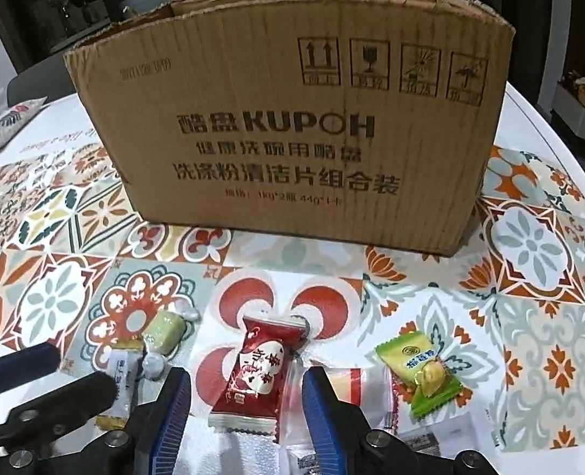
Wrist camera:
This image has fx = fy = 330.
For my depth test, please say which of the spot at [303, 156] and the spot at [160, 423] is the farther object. the spot at [303, 156]
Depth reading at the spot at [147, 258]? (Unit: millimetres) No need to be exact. 229 millimetres
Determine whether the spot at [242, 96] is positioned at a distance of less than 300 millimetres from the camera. yes
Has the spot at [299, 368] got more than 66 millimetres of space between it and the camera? yes
